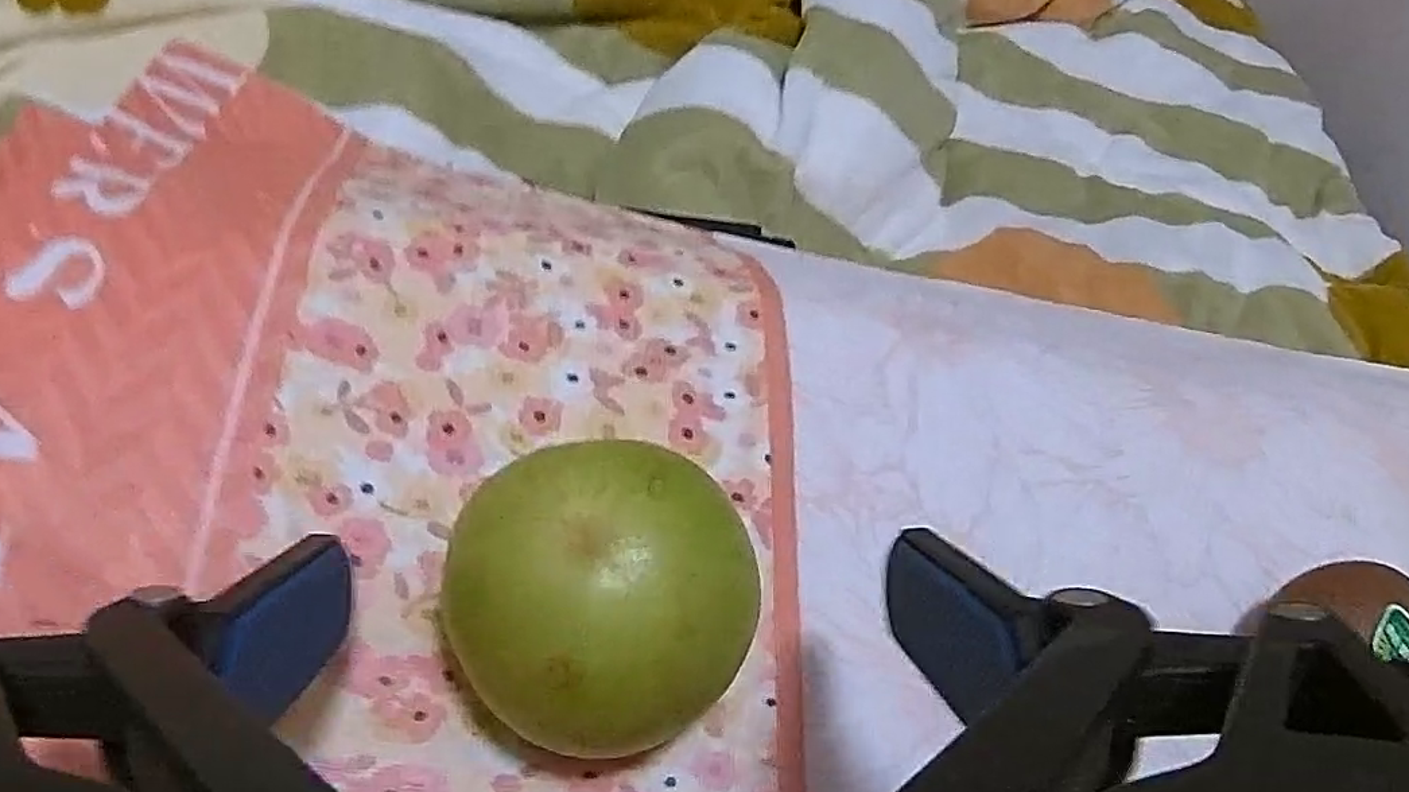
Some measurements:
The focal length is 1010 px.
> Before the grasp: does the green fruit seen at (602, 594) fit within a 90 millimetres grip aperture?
Yes
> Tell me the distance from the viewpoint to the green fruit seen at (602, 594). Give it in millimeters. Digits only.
141
